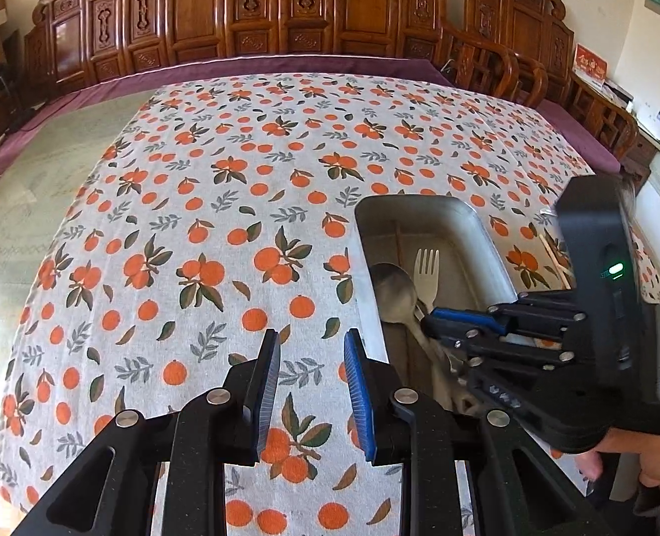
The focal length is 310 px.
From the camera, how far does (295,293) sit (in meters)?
0.26

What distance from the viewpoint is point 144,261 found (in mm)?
267

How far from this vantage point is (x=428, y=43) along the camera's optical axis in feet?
3.29

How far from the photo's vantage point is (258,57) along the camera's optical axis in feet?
3.17

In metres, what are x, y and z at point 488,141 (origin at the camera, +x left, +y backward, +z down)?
(-0.289, -0.466, -0.225)

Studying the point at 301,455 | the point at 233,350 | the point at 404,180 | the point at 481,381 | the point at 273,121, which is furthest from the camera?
the point at 273,121

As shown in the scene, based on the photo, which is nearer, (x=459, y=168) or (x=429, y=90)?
(x=459, y=168)

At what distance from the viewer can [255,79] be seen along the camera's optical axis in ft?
1.79

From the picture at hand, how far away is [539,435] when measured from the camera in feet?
0.32

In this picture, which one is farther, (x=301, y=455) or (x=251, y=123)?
(x=251, y=123)

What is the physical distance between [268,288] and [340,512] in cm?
19.2

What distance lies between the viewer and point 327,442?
19.3cm

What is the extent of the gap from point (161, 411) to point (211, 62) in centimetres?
122.4

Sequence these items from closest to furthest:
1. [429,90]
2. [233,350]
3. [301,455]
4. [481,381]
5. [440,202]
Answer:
[481,381]
[301,455]
[233,350]
[440,202]
[429,90]

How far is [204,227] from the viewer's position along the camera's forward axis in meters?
0.30

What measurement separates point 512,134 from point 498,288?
0.46 meters

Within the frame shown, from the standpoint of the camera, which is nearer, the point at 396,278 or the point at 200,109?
the point at 396,278

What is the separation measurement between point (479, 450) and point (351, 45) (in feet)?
4.44

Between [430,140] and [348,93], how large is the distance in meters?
0.20

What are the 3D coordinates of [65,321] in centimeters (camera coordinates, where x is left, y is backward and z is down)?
(26.3, -21.7, 5.5)

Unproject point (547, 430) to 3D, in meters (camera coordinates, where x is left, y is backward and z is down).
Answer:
(-0.094, -0.093, 0.069)

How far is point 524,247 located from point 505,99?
26.52 inches

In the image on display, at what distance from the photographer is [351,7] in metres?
0.90
